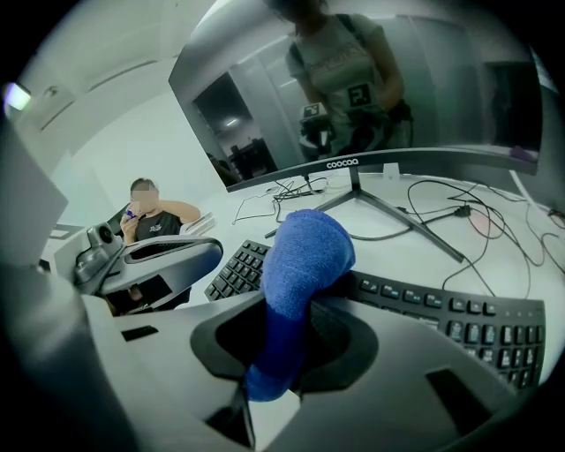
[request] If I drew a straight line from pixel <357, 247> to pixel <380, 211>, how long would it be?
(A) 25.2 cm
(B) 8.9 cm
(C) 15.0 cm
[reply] B
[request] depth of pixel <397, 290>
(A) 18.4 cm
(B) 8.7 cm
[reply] B
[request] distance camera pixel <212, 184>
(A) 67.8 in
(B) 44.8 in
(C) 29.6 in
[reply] A
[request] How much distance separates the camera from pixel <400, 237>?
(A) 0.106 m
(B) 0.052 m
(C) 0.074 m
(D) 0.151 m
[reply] D
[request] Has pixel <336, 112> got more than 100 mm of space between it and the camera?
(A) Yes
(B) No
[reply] A
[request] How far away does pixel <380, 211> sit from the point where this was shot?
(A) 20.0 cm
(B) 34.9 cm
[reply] A
